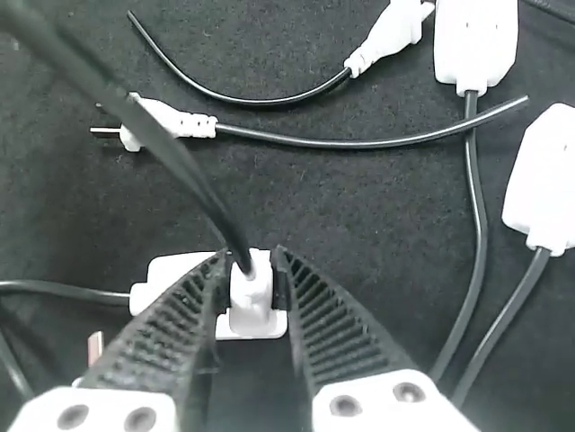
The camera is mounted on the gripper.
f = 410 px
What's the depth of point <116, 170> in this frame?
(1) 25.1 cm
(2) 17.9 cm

2

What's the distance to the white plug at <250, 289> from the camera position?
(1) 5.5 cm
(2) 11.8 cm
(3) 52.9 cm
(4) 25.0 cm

2

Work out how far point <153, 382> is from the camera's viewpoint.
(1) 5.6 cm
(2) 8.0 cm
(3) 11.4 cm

2

